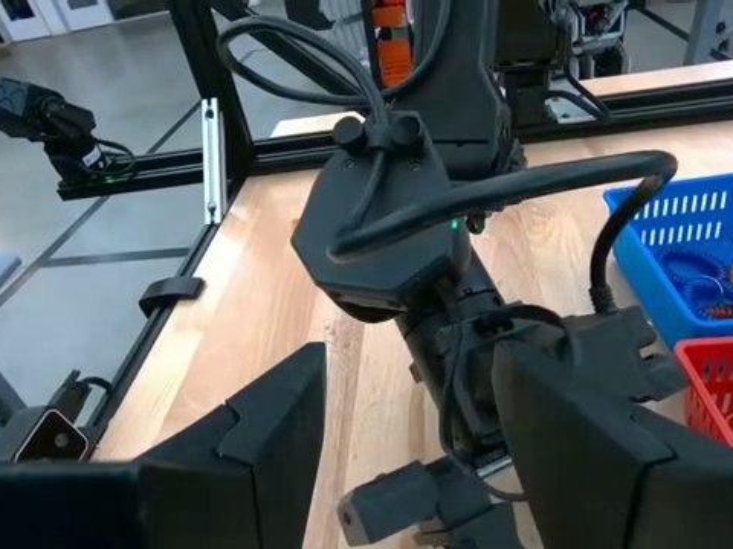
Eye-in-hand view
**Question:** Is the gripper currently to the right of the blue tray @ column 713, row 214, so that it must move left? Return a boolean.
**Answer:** false

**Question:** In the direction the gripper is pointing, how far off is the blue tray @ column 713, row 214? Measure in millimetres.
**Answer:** 286 millimetres

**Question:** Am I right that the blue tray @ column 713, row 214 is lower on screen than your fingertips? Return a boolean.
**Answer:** false

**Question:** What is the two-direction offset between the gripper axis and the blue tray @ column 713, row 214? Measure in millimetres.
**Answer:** right by 269 millimetres, down by 34 millimetres

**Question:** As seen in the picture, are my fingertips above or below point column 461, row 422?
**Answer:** above

